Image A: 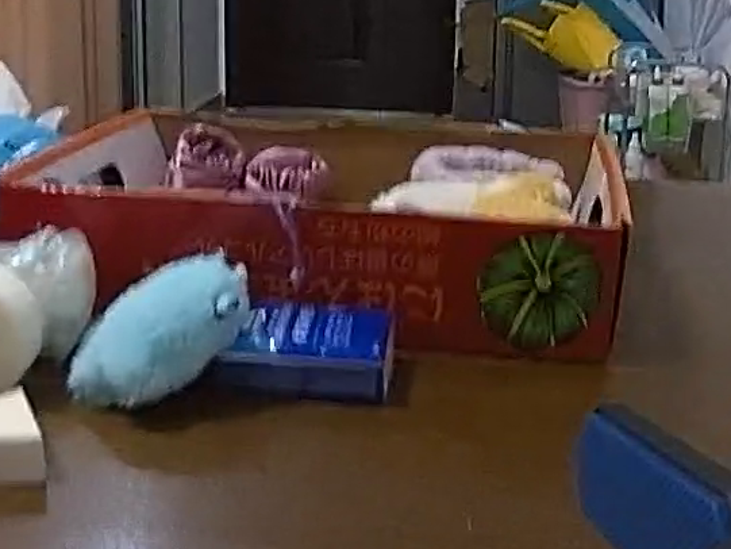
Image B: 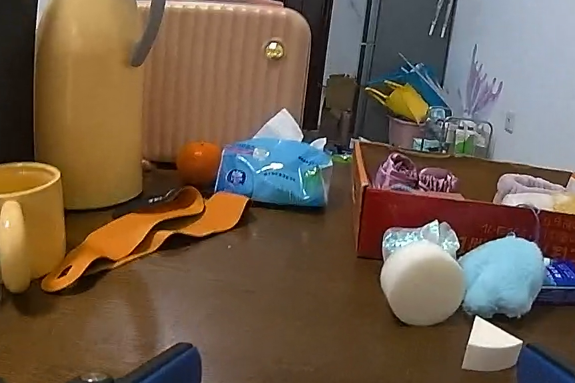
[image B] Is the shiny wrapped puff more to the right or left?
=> right
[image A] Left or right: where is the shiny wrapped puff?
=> left
